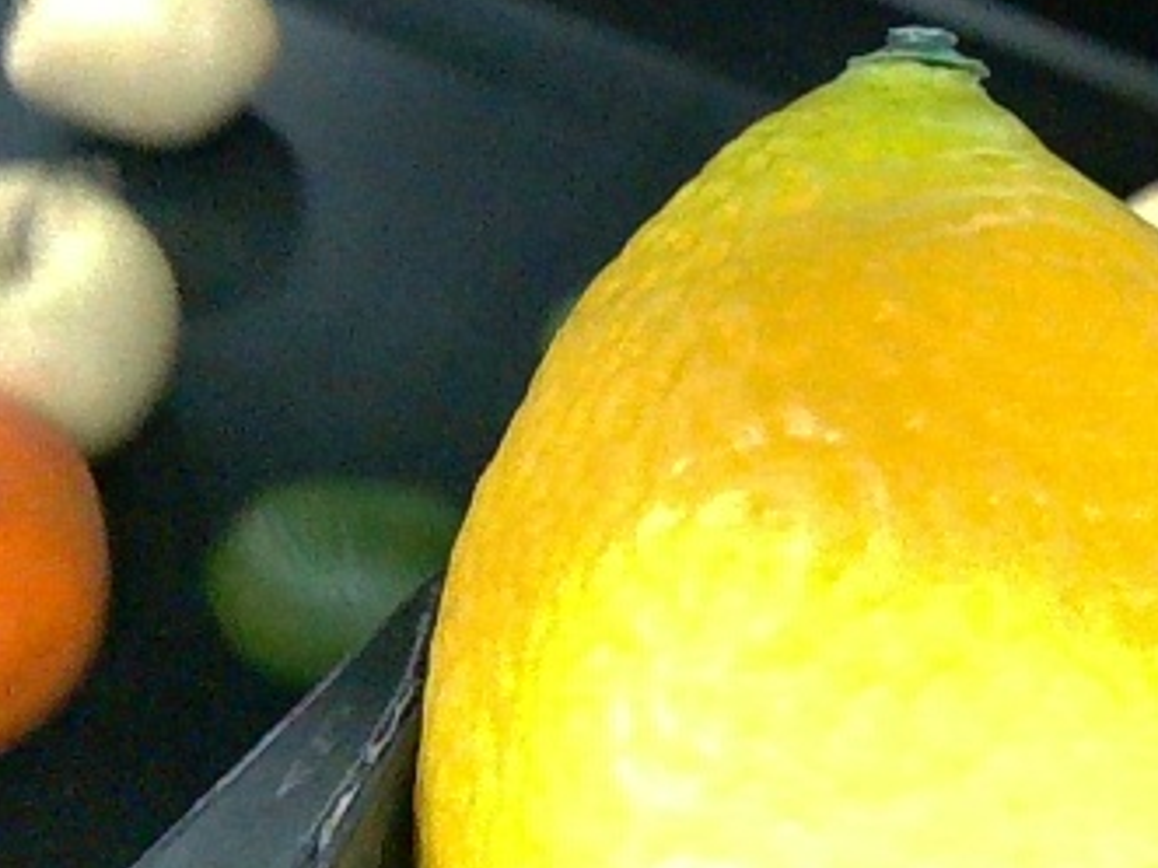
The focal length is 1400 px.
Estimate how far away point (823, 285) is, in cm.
7.3
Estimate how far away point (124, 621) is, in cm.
38.8
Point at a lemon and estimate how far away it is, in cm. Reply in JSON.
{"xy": [911, 768], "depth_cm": 6.0}
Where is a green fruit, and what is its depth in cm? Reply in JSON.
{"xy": [323, 558], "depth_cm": 37.1}
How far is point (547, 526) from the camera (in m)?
0.07
